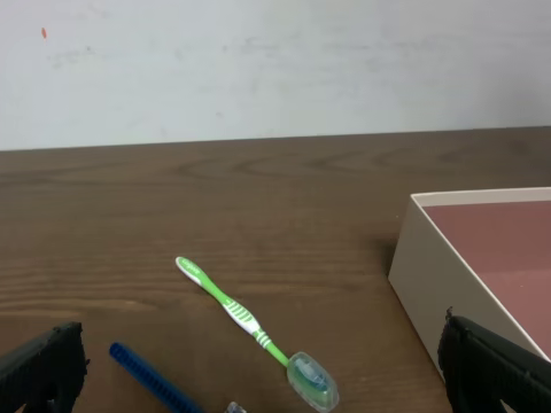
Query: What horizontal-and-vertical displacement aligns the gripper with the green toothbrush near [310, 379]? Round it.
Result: right by 4 centimetres, then down by 13 centimetres
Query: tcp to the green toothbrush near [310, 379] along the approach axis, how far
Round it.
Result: 9 centimetres
